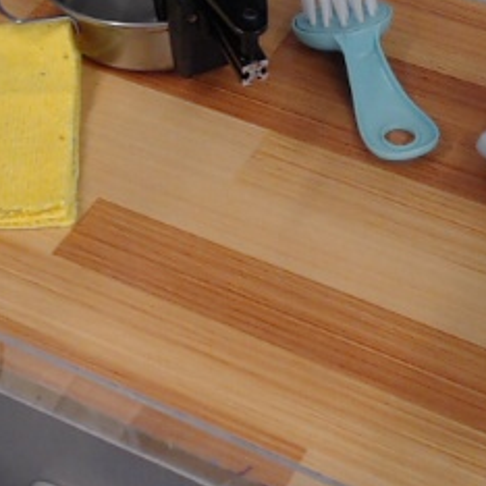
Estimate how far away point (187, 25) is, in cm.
46.3
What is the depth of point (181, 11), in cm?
45.9
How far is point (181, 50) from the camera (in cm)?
48.2
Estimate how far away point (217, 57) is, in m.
0.498
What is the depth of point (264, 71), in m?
0.455
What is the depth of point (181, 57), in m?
0.487
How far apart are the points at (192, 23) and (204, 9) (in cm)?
0.7
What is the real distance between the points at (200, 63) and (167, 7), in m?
0.025
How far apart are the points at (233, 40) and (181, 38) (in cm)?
2.9
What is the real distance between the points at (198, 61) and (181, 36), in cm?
2.4
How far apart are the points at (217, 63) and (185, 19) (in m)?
0.042
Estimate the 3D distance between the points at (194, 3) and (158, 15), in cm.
4.4
